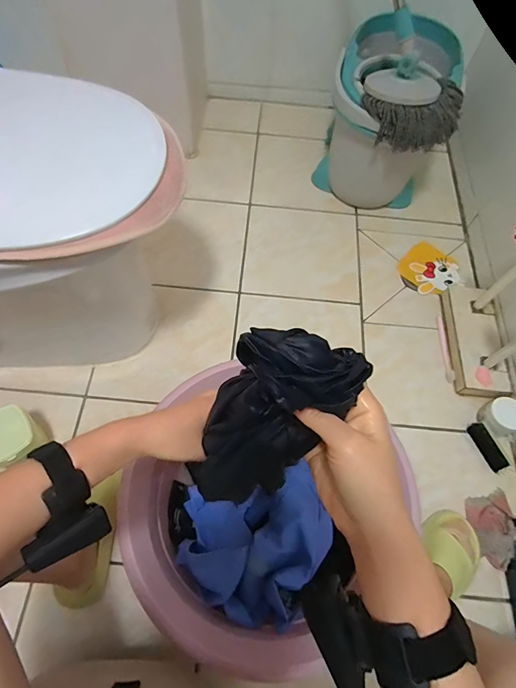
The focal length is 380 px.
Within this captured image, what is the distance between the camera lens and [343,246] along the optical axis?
1063 mm

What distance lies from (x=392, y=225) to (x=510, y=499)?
75.7cm

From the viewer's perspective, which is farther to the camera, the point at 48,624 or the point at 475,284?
the point at 475,284

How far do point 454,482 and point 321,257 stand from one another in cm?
62.5

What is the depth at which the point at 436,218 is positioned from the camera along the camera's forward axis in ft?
3.762

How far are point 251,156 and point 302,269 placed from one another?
0.452 metres

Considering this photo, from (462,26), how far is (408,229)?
1.948 ft

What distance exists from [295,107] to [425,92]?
2.100 feet

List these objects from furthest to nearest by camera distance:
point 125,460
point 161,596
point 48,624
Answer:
1. point 48,624
2. point 161,596
3. point 125,460

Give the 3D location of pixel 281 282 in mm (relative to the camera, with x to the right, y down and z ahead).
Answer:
(60, -158, 992)

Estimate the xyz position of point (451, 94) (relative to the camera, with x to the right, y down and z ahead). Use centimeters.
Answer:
(42.2, -54.6, 86.0)

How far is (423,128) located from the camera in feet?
2.754

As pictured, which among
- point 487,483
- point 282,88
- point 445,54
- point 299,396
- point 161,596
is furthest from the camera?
point 282,88

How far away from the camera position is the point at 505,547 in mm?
723

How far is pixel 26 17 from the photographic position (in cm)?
112.6

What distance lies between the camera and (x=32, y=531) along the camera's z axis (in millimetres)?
292

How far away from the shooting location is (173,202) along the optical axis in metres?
0.538

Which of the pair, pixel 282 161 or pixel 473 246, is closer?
pixel 473 246

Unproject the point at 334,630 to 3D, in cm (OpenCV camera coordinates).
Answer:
(5.5, 20.4, 26.8)

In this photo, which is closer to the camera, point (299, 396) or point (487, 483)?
point (299, 396)

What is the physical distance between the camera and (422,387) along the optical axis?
88.5cm

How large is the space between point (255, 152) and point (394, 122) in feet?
1.603

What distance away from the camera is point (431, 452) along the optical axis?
82.0cm
